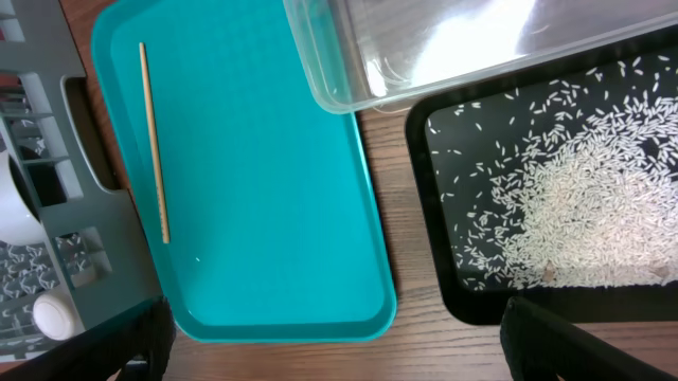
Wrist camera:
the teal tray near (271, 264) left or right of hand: left
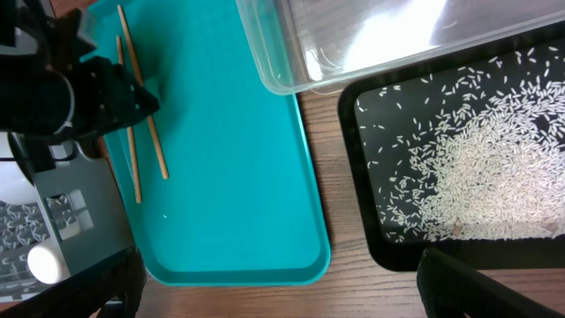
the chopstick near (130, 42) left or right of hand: left
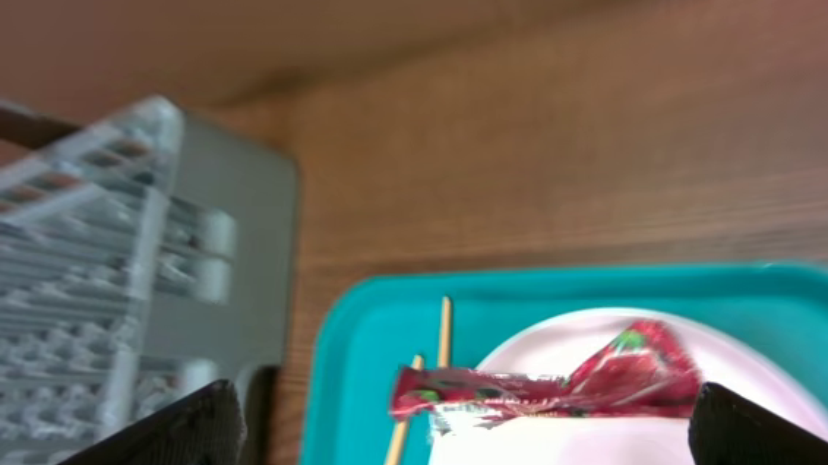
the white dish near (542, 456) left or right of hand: right
